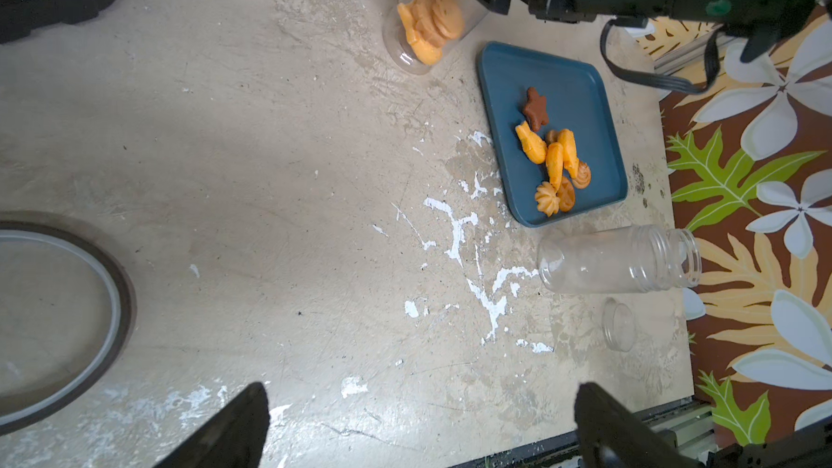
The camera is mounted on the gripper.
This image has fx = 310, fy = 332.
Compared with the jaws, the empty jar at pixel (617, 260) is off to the right.
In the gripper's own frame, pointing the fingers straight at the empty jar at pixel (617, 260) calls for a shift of 194 mm right and 82 mm down.
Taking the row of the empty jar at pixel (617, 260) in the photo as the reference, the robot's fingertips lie below it.
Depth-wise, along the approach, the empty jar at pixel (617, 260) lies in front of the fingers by 201 mm.
